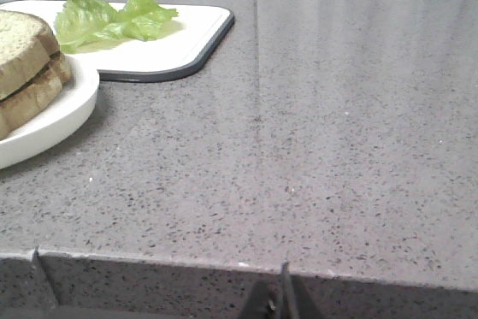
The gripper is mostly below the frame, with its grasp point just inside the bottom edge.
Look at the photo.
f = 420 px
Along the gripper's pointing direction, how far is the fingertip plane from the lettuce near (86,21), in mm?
348 mm

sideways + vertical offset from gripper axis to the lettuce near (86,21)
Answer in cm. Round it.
left 19 cm and up 8 cm

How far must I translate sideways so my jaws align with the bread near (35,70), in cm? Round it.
left 17 cm

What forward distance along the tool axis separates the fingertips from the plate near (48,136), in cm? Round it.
15 cm

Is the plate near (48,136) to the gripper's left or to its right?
left

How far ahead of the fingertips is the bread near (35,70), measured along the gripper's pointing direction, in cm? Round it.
20 cm

